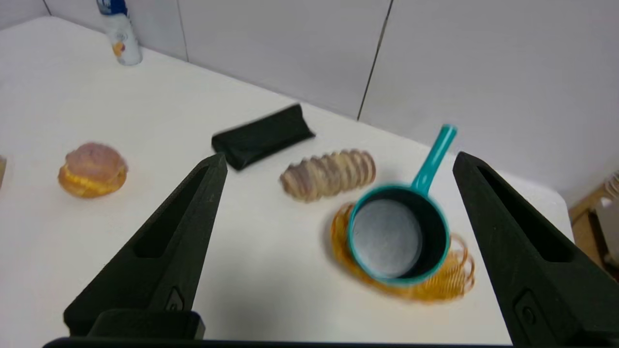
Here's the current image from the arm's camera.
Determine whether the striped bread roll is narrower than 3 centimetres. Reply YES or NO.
NO.
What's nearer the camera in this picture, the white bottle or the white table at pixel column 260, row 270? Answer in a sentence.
That would be the white table.
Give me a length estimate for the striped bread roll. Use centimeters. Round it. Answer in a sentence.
It's 15 centimetres long.
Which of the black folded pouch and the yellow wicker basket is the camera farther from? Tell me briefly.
The black folded pouch.
